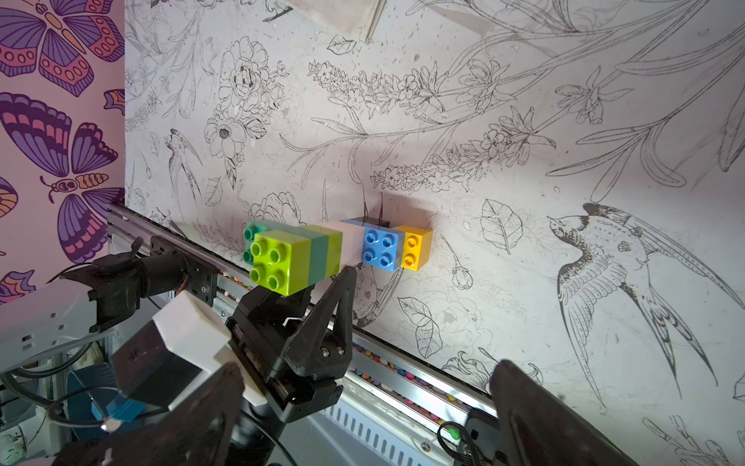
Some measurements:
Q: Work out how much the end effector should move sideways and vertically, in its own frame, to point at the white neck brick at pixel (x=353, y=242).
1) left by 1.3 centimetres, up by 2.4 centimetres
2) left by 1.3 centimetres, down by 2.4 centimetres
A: 2
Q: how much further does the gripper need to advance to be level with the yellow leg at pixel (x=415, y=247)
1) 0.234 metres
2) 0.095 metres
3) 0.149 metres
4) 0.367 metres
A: 3
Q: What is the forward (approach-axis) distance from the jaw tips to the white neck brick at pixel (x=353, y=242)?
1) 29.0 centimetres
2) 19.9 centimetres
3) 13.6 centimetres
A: 3
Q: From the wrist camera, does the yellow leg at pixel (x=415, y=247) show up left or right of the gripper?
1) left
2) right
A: 2
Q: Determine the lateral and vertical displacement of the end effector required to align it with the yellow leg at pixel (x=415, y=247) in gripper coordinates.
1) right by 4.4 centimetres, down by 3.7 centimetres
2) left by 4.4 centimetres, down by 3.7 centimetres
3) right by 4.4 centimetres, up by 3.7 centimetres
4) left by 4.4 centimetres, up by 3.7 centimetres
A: 1
